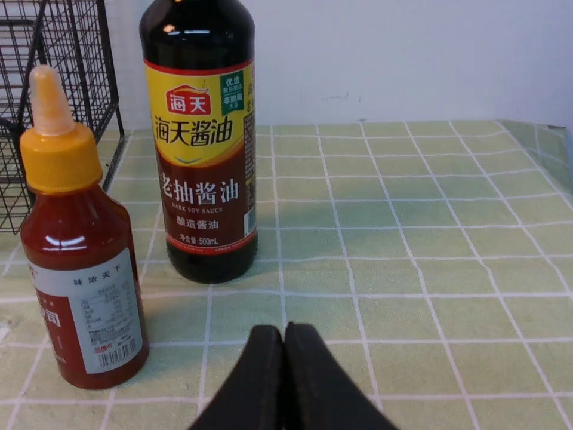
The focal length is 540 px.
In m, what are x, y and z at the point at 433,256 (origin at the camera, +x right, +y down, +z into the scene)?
(0.110, 0.031, 0.410)

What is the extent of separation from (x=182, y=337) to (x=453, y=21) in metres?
0.42

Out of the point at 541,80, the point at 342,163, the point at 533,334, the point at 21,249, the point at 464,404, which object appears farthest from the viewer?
the point at 541,80

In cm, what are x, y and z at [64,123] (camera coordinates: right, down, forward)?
(-9.7, -4.0, 23.3)

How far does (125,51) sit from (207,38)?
0.29 meters

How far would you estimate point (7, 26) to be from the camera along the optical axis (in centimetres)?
51.5

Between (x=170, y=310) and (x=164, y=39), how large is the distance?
0.562ft

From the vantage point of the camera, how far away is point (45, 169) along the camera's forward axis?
0.23 m

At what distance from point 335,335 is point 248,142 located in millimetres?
133

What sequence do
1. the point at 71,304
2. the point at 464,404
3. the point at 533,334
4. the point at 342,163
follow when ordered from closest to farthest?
1. the point at 71,304
2. the point at 464,404
3. the point at 533,334
4. the point at 342,163

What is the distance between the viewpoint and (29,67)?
0.33m

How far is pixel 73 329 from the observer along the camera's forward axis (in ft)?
0.89

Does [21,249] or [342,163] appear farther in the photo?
[342,163]

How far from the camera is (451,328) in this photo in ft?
1.14

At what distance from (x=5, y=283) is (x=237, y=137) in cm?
20.0

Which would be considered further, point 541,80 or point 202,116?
point 541,80

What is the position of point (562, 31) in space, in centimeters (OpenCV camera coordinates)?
(28.1, -18.7, 57.0)

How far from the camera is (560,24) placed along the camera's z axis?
565 mm

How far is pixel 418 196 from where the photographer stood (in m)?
0.48

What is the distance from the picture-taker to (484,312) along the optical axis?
359mm

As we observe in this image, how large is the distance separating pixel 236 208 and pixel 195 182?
0.03 m

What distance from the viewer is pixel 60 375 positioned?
1.015ft

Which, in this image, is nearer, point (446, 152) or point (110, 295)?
point (110, 295)
